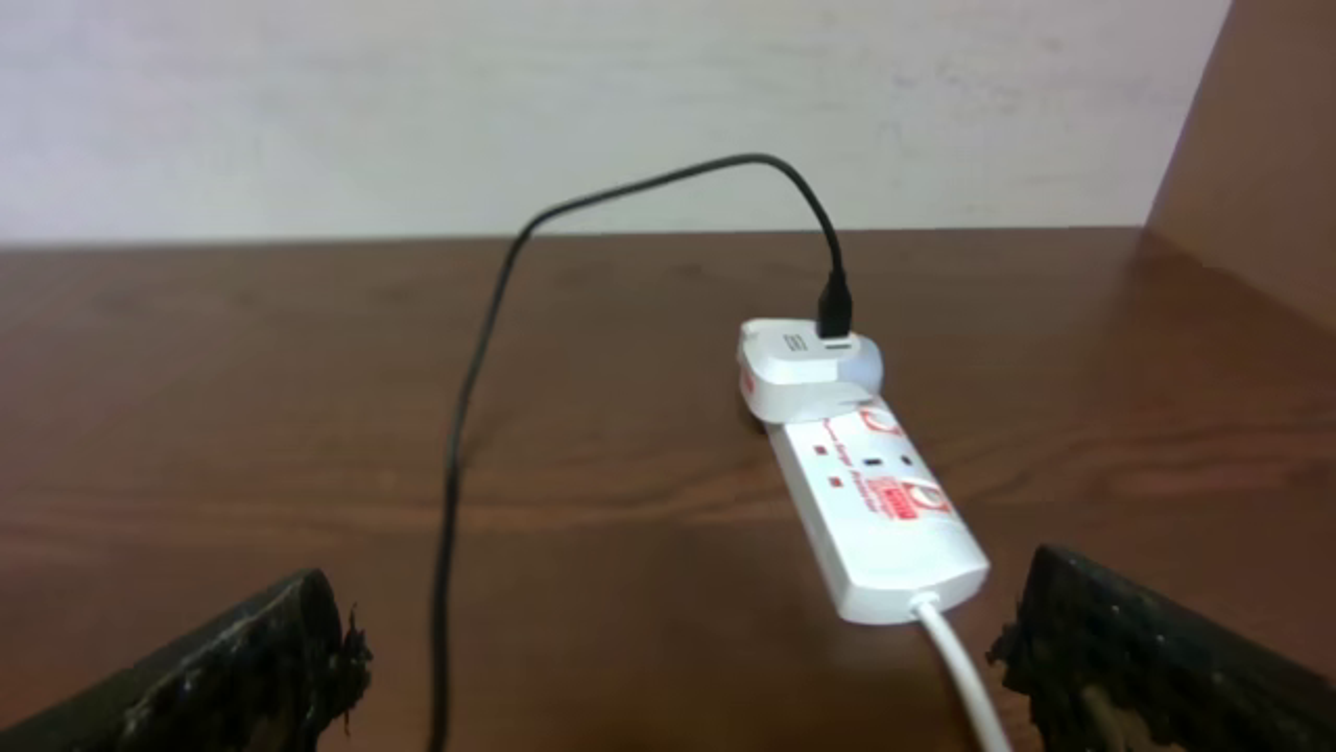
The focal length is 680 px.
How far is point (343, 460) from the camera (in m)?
0.35
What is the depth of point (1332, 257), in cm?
48.6
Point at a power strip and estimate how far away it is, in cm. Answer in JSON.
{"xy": [902, 556], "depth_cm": 27.3}
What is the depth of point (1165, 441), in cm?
38.0
